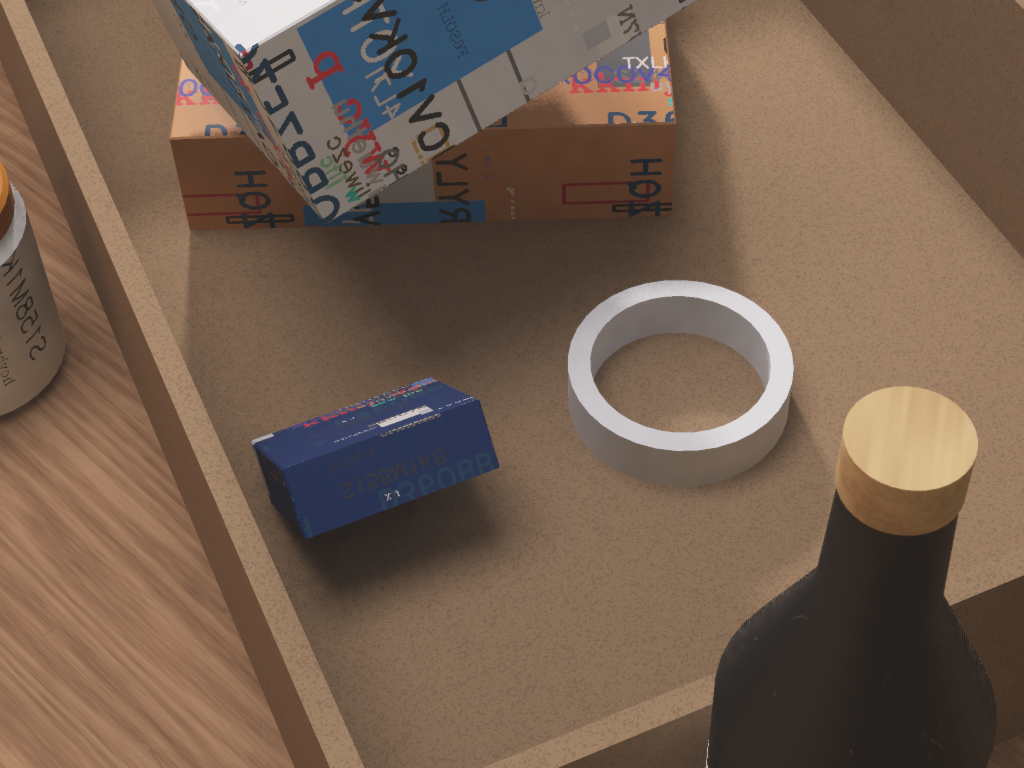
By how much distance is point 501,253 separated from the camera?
88.5cm

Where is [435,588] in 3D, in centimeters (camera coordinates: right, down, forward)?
(-3.1, 8.2, 76.7)

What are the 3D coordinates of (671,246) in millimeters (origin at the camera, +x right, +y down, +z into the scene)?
(74, -63, 885)

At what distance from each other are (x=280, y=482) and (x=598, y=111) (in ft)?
0.776

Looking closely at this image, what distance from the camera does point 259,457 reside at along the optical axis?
779mm

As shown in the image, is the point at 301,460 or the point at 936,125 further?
the point at 936,125

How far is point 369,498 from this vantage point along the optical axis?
2.407 feet

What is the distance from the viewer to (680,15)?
3.252 feet

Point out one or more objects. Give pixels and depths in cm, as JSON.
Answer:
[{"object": "box", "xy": [374, 455], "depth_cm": 73.2}]

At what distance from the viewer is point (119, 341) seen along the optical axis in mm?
844

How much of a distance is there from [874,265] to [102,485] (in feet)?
1.172

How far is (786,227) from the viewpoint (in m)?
0.891

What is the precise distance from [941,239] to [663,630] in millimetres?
251

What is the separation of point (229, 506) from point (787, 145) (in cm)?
39.1

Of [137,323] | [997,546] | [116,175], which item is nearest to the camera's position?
[137,323]

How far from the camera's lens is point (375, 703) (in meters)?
0.734

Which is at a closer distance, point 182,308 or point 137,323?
point 137,323

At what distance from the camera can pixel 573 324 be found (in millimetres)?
856
